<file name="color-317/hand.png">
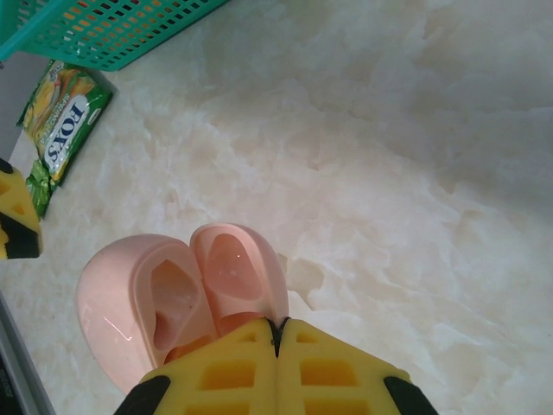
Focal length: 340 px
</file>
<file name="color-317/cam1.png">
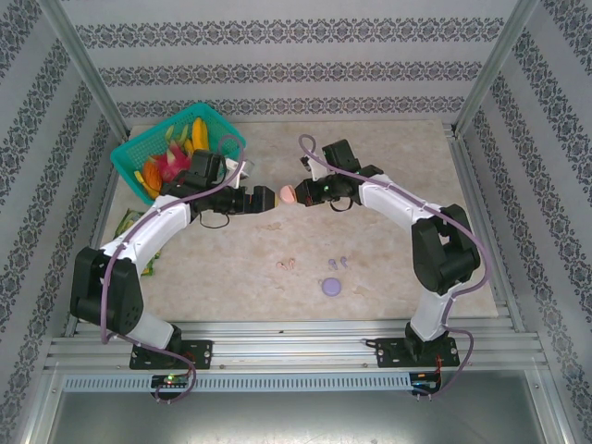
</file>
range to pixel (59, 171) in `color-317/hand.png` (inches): 15.8
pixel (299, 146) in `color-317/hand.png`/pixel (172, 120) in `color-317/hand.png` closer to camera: pixel (299, 146) in `color-317/hand.png`
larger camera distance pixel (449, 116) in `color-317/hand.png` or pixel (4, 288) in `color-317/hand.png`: pixel (4, 288) in `color-317/hand.png`
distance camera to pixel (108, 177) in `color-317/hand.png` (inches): 14.6
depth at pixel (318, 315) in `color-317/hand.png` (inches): 8.7
